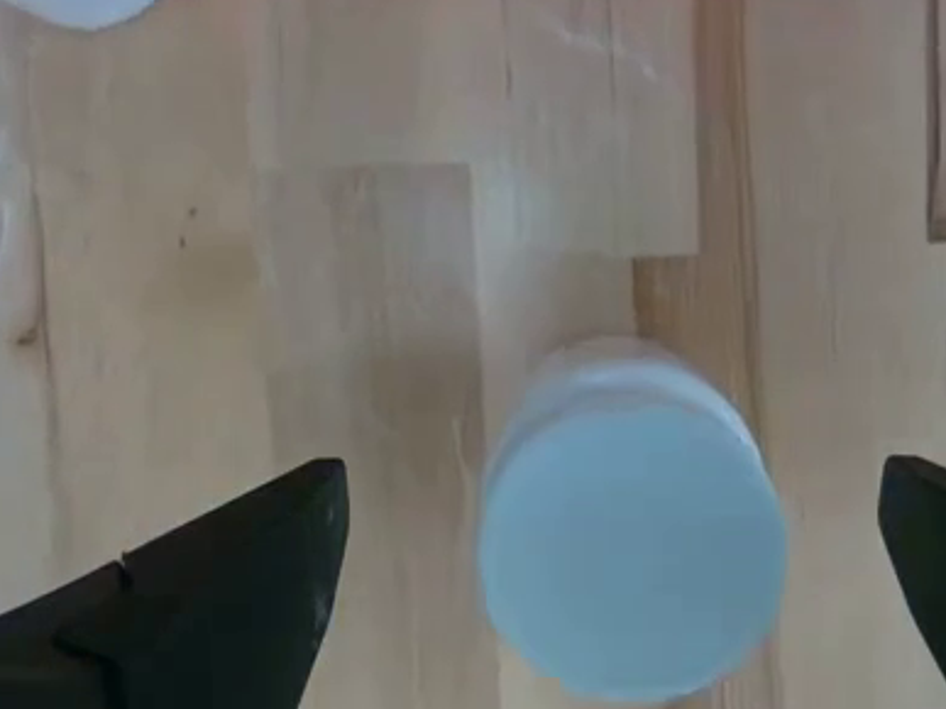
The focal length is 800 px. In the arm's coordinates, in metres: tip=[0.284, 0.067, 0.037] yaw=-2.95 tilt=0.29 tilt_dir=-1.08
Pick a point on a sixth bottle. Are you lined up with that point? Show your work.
Sixth bottle: pixel (634, 524)
Spot straight below the gripper: (636, 503)
Error right in the picture ~ -0.001 m
Error up in the picture ~ 0.002 m
Picture right, in the arm's axes = (cos(yaw), sin(yaw)) = (cos(-2.95), sin(-2.95)) = (-0.982, -0.190)
Picture up, in the arm's axes = (-sin(yaw), cos(yaw)) = (0.190, -0.982)
Move = error right * picture right + error up * picture up = -0.001 * (-0.982, -0.190) + 0.002 * (0.190, -0.982) = (0.001, -0.002) m
New position = tip + move = (0.284, 0.067) + (0.001, -0.002) = (0.285, 0.065) m
Length of the move = sqrt(0.001**2 + (-0.002)**2) = 0.002 m
Lined up (within 0.02 m)? 0.002 < 0.02, so yes
